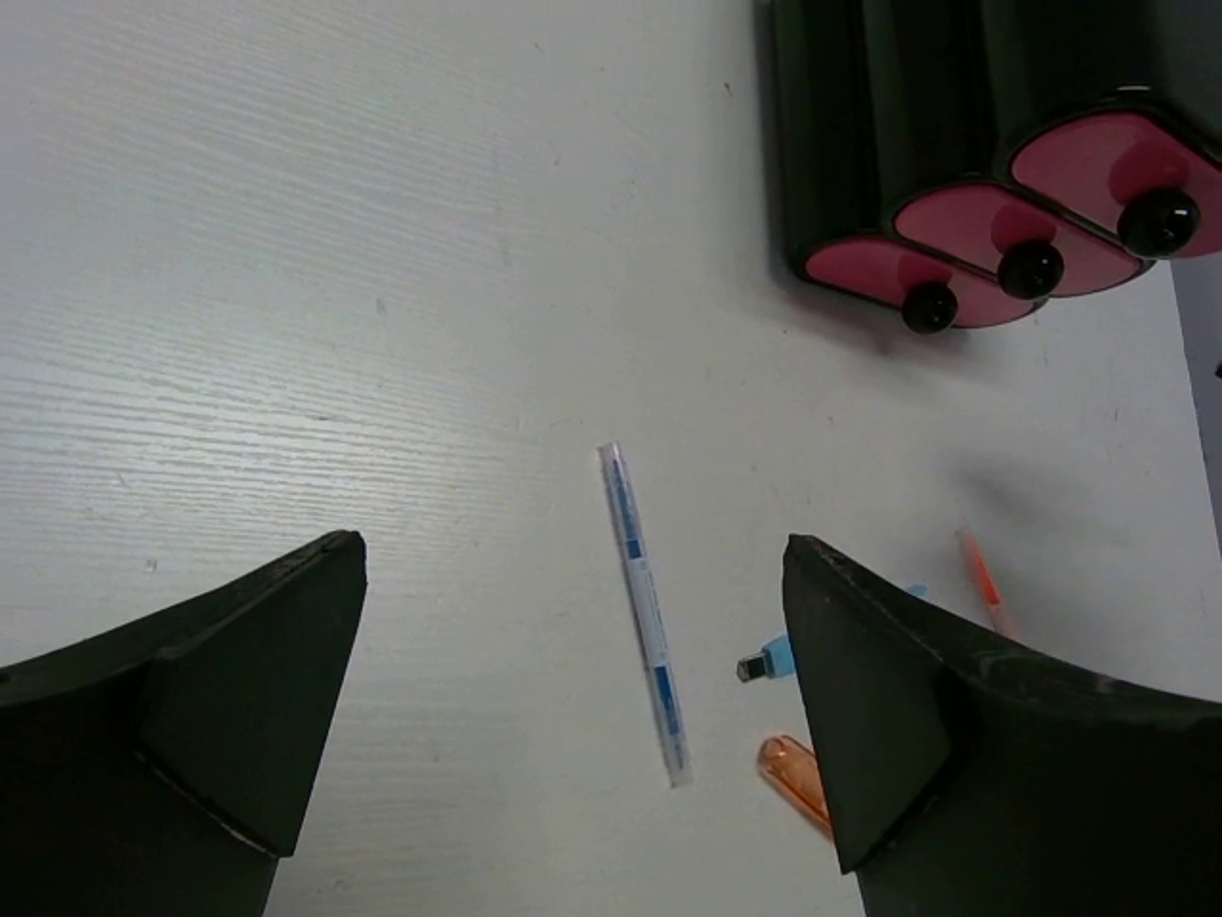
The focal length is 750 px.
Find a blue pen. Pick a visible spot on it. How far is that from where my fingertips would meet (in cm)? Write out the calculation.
Where the fingertips would meet: pixel (569, 550), depth ~ 14.9 cm
Blue pen: pixel (642, 593), depth ~ 33.4 cm
Ahead = object depth - fingertip depth = 33.4 - 14.9 = 18.5 cm
Right of the fingertips ~ 2.6 cm
Down from the fingertips ~ 4.0 cm
Distance = sqrt(ahead**2 + right**2 + down**2) = sqrt(18.5**2 + 2.6**2 + 4.0**2) = 19.1 cm
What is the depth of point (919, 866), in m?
0.09
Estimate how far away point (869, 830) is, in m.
0.10
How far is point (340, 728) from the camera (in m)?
0.26
